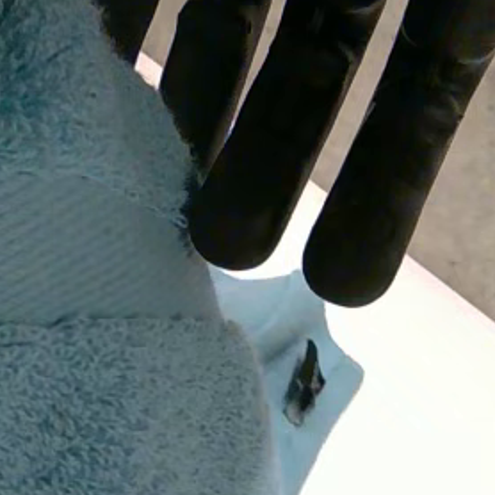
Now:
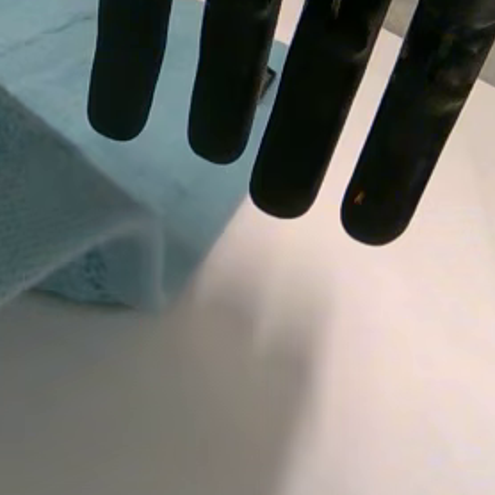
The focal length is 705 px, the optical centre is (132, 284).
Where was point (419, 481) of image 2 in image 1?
out of view
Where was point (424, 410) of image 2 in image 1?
out of view
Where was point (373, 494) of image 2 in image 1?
out of view
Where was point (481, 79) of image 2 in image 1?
out of view
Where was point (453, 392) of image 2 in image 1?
out of view
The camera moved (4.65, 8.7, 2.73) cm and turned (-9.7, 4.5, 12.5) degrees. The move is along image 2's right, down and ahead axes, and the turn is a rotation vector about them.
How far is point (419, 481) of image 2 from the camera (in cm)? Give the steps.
In image 1: out of view, so can't triangulate
Depth by eye ~ 18.0 cm
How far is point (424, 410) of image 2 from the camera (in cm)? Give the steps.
In image 1: out of view, so can't triangulate
Depth by eye ~ 20.5 cm
